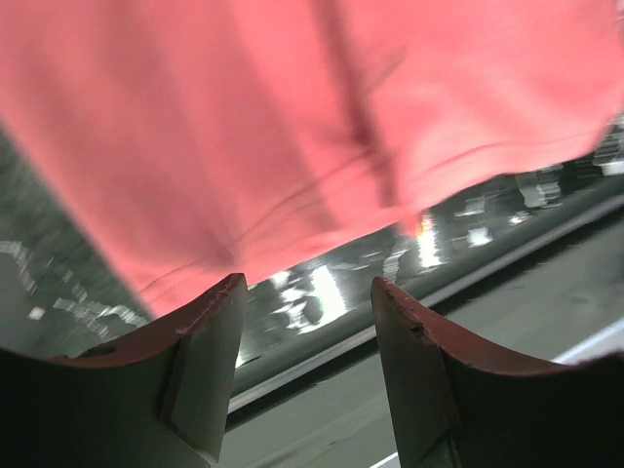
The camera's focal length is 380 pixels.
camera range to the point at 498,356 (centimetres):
7.4
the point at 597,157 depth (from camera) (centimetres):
22.8
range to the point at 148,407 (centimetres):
6.2
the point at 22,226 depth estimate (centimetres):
13.7
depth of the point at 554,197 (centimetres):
23.1
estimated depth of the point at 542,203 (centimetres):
23.0
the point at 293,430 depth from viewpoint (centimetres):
24.7
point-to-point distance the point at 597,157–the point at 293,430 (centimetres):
25.5
